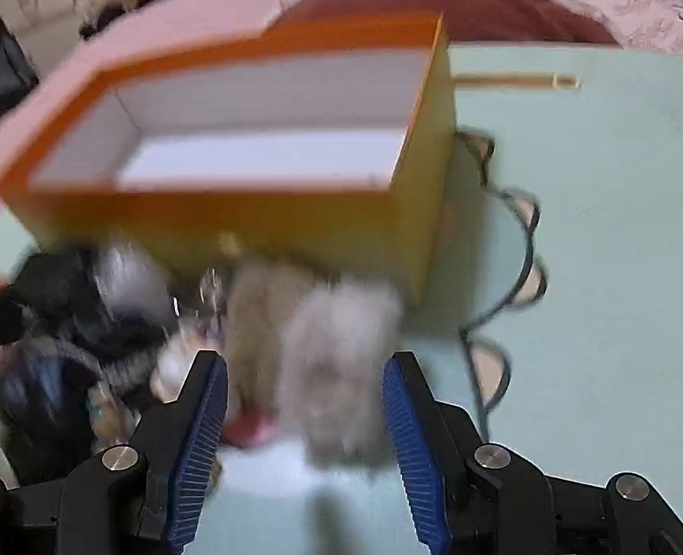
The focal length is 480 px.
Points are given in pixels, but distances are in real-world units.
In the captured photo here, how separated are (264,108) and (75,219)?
0.136 m

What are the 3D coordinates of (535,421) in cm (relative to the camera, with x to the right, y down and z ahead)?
(6.9, 5.1, 15.5)

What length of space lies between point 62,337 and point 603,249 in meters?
0.243

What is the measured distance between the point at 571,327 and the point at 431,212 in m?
0.075

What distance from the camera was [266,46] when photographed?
0.821 ft

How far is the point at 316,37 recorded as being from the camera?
23.9cm

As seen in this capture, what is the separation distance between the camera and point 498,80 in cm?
27.8

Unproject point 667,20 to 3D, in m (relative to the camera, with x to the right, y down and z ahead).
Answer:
(0.441, -0.323, 0.461)

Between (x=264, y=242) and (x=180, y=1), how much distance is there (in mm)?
1282

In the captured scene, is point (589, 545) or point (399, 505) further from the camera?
point (399, 505)

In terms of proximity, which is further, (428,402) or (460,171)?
(460,171)

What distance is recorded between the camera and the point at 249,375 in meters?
0.166

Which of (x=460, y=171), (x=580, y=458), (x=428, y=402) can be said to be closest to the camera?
(x=428, y=402)

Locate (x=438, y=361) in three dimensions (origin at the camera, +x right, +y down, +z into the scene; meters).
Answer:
(0.037, 0.032, 0.179)

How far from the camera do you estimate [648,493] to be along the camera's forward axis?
0.066 metres

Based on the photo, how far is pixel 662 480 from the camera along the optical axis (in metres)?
0.128

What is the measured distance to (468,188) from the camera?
0.751 ft

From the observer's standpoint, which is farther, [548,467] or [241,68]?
[241,68]

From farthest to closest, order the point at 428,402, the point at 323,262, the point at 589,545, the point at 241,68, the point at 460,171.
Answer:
the point at 241,68 > the point at 460,171 > the point at 323,262 > the point at 428,402 > the point at 589,545

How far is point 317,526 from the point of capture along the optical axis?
0.492 ft

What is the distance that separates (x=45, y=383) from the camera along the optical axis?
159mm

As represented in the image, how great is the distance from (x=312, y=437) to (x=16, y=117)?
3.763 feet

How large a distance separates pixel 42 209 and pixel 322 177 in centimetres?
15.1
